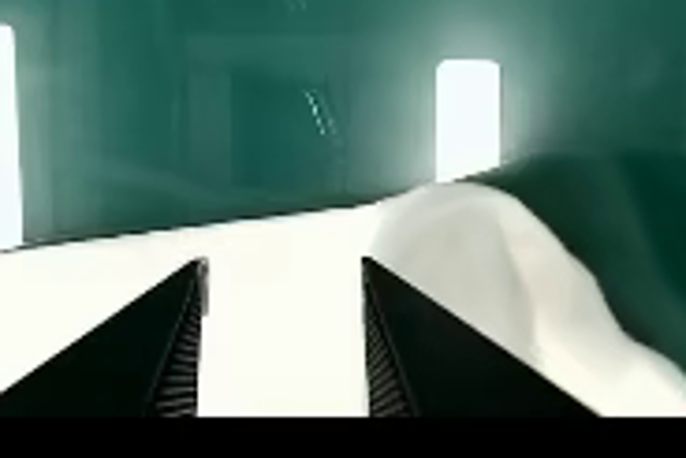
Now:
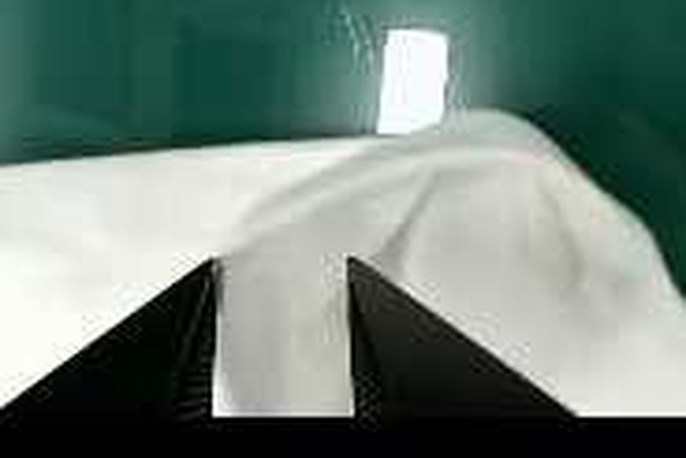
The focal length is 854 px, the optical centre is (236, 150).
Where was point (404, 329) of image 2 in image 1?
on the gripper
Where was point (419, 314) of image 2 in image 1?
on the gripper
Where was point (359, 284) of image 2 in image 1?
on the gripper
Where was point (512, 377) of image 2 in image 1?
on the gripper
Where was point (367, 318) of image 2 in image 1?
on the gripper
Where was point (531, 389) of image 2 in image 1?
on the gripper
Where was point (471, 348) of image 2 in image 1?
on the gripper
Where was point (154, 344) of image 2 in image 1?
on the gripper
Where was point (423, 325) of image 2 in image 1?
on the gripper
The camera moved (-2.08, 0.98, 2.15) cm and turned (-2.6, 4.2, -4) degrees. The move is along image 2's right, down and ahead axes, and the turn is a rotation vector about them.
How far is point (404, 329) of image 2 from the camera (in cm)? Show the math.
Match in image 1: it moves with the camera, so can't triangulate
Depth by eye ≈ 12.9 cm
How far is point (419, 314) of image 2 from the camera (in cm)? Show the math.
Match in image 1: it moves with the camera, so can't triangulate
Depth by eye ≈ 13.5 cm
